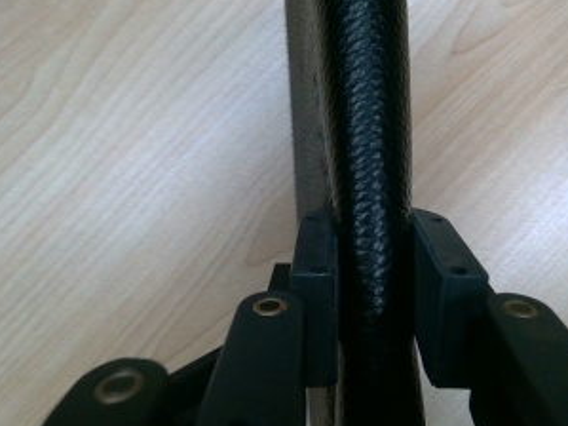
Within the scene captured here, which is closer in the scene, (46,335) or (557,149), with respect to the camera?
(557,149)

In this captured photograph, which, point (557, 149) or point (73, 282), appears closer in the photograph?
point (557, 149)

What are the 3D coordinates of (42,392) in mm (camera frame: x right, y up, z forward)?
(-103, -78, 188)

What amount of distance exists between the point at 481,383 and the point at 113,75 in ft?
0.623

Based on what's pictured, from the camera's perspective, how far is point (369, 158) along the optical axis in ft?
0.296

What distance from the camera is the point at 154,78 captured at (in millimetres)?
190

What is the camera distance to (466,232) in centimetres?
16.7

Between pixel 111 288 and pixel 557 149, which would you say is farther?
pixel 111 288

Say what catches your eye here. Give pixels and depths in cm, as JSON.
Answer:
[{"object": "case", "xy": [365, 134], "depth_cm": 9.0}]

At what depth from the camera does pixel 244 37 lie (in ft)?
0.610

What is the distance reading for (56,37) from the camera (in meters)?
0.198

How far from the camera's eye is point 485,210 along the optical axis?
0.547ft

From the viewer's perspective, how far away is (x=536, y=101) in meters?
0.166

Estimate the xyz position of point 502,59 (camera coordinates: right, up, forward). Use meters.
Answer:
(0.095, 0.066, 0.169)

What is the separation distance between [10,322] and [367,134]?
0.182 metres

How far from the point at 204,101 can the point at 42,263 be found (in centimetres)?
10.0

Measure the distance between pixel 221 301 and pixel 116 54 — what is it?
0.120 meters

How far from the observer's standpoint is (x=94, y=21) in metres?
0.196
